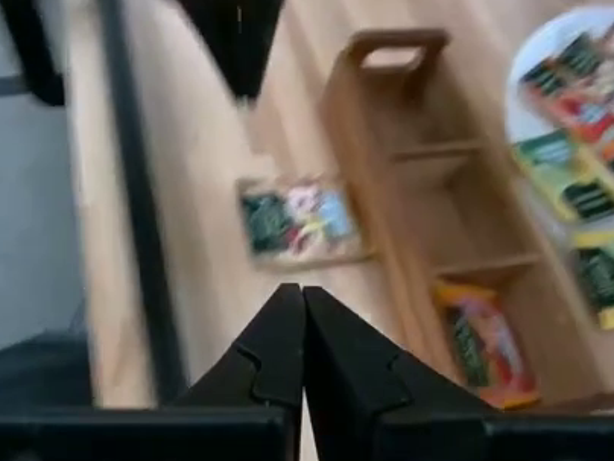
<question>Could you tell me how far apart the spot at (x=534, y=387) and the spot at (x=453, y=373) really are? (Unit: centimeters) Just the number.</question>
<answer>7.1</answer>
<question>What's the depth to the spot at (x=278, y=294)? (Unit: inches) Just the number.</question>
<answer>4.0</answer>
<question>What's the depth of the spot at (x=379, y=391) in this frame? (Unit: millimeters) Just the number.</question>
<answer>64</answer>
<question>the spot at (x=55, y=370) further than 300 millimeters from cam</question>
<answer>yep</answer>
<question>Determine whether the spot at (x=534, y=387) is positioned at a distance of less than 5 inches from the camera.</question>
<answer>nope</answer>
